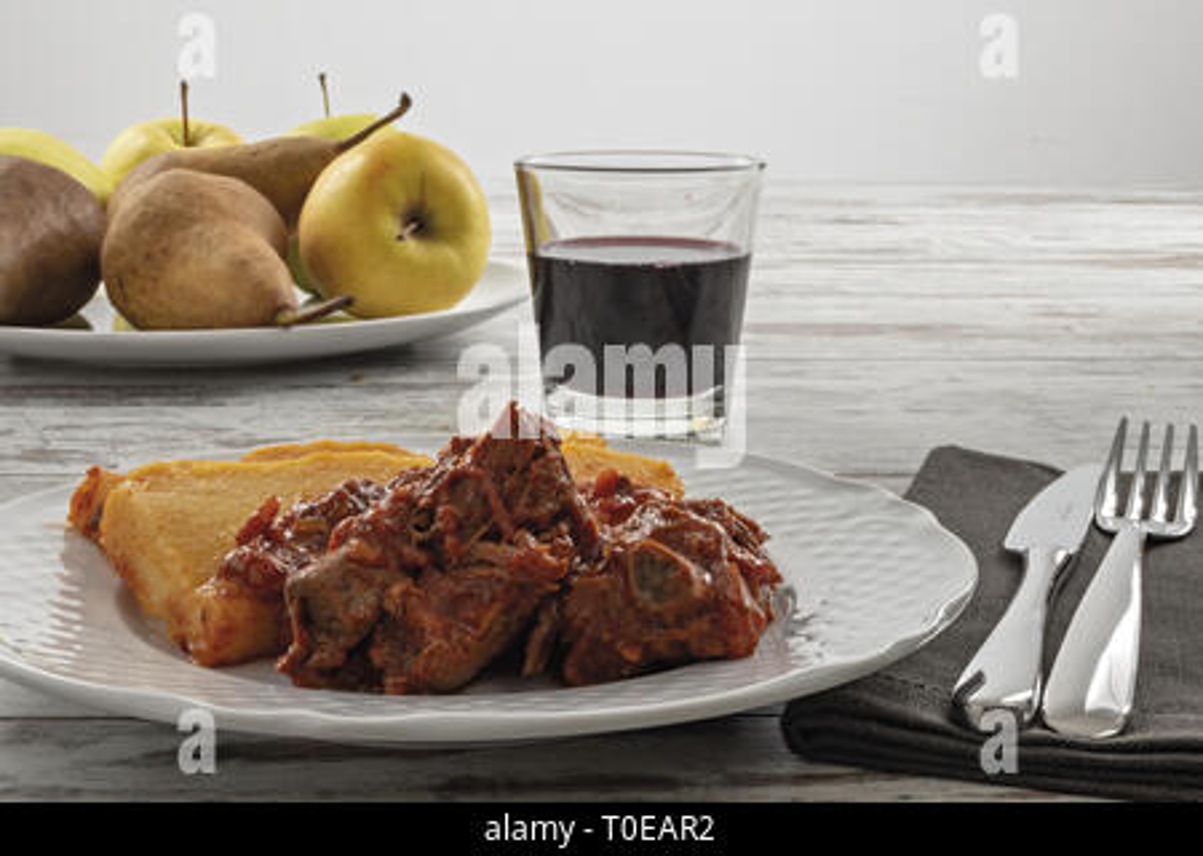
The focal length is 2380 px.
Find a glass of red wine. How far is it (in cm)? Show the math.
Pixel: (640, 284)
Edge pixels: (634, 153), (642, 434)
Size in the image = √((642 − 634)² + (434 − 153)²) = 281 px
Actual size ≈ 9.8 cm
Distance = focal length × actual size / size in the image = 2380 × 9.8 / 281 = 83.0 cm
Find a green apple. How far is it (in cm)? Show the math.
Pixel: (396, 228)
Edge pixels: (300, 239), (487, 215)
Size in the image = √((487 − 300)² + (239 − 215)²) = 189 px
Actual size ≈ 7.7 cm
Distance = focal length × actual size / size in the image = 2380 × 7.7 / 189 = 97.0 cm
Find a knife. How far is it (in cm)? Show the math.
Pixel: (1030, 603)
Edge pixels: (982, 728), (1081, 466)
Size in the image = √((1081 − 982)² + (728 − 466)²) = 280 px
Actual size ≈ 7.3 cm
Distance = focal length × actual size / size in the image = 2380 × 7.3 / 280 = 62.0 cm
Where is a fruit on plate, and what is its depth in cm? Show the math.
Pixel: (263, 164)
Edge pixels: (118, 188), (407, 108)
Size in the image = √((407 − 118)² + (188 − 108)²) = 300 px
Actual size ≈ 12.9 cm
Distance = focal length × actual size / size in the image = 2380 × 12.9 / 300 = 102.3 cm
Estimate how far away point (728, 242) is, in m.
0.844
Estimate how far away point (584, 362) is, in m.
0.832
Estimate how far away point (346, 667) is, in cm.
57.7
